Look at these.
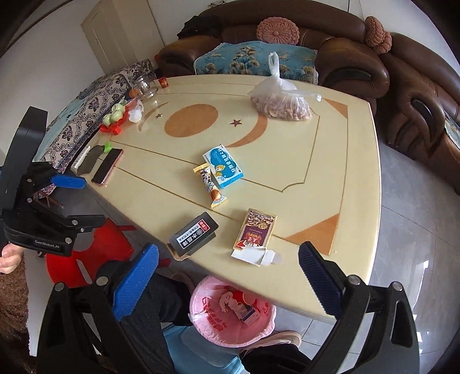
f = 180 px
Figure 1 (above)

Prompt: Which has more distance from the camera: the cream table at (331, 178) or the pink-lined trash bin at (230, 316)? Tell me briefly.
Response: Probably the pink-lined trash bin.

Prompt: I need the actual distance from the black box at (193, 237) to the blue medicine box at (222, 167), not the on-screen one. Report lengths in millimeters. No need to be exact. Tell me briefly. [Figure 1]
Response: Straight line: 181 millimetres.

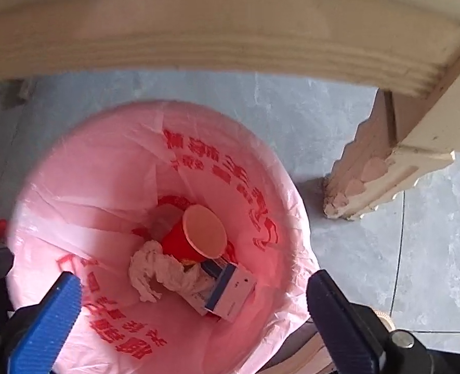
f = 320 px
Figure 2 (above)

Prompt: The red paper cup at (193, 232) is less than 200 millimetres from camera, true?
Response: no

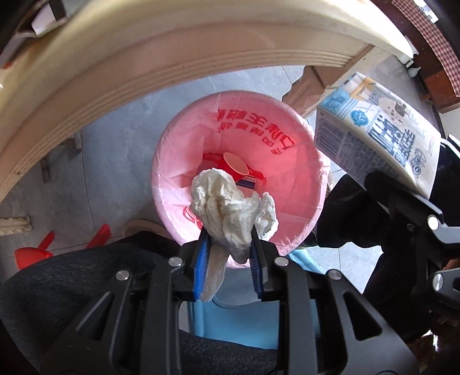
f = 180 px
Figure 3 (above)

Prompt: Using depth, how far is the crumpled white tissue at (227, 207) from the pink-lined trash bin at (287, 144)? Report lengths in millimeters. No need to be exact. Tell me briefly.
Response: Approximately 246 millimetres.

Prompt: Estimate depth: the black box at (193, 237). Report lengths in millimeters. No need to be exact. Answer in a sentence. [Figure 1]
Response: The black box at (193, 237) sits about 339 millimetres away.

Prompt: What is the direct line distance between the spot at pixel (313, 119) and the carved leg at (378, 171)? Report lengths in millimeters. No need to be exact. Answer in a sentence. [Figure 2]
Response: I get 285 millimetres.

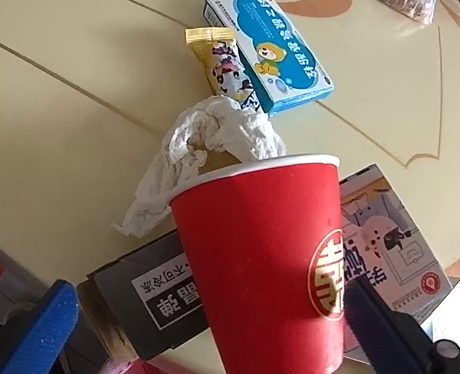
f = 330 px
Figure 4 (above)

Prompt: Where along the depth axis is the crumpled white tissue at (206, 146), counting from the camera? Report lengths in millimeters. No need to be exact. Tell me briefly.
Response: 194 millimetres or so.

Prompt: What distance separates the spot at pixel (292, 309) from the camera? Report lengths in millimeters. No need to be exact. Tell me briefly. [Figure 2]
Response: 208 millimetres.

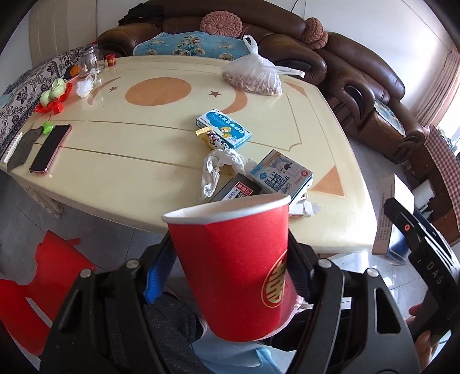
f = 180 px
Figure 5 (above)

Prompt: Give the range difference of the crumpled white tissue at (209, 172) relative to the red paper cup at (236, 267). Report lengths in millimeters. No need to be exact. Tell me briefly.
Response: Roughly 215 millimetres farther from the camera.

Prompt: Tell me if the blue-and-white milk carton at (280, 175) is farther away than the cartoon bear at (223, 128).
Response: no

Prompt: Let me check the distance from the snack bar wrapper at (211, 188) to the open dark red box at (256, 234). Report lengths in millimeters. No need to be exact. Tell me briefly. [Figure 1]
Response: approx 140 millimetres

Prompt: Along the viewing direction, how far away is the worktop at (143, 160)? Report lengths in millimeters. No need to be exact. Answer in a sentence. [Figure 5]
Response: The camera is 309 millimetres from the worktop at (143, 160).

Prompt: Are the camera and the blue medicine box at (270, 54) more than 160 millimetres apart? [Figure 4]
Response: yes

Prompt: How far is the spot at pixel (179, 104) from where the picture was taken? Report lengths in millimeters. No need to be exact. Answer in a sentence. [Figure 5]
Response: The spot at pixel (179, 104) sits about 422 millimetres away.

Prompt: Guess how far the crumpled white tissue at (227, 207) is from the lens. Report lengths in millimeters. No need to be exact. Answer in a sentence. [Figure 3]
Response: It's about 96 millimetres away.

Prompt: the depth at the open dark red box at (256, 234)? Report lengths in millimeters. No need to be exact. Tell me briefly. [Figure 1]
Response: 325 millimetres from the camera.

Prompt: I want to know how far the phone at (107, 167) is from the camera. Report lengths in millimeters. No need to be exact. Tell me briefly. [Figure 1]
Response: Estimated at 542 millimetres.

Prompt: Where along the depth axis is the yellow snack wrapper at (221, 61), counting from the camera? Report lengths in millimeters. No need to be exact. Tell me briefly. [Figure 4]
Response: 203 millimetres from the camera.

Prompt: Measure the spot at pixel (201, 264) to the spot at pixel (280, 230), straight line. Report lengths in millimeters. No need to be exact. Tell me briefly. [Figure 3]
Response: About 218 millimetres, straight-line.

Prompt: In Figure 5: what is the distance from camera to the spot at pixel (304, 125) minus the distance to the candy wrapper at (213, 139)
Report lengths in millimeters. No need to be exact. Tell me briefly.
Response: 151 millimetres, approximately.

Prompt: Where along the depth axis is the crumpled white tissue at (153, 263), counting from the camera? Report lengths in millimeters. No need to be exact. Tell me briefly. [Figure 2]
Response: Looks like 435 millimetres.

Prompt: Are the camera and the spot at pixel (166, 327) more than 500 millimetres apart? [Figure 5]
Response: no

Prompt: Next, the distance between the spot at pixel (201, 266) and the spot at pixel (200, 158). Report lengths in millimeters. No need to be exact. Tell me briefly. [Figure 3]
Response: Around 326 millimetres.

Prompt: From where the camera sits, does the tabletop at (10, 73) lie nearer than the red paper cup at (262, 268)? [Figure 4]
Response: no

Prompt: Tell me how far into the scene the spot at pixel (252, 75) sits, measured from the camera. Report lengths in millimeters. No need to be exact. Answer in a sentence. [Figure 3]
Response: I'd say 536 millimetres.

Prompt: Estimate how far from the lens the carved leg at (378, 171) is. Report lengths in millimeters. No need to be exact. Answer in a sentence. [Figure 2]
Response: It's about 280 millimetres away.

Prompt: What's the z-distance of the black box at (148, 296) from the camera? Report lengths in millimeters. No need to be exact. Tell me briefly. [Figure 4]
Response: Around 146 millimetres.

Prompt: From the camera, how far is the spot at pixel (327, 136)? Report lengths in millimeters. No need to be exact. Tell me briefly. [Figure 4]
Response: 247 millimetres, roughly.

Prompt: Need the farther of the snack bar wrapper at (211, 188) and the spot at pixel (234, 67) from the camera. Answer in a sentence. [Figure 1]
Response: The spot at pixel (234, 67) is further away.

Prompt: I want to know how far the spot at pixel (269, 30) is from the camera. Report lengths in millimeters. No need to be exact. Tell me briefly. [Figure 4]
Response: Roughly 238 millimetres.

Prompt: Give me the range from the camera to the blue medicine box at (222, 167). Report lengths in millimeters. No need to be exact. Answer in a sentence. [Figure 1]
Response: The blue medicine box at (222, 167) sits about 419 millimetres away.

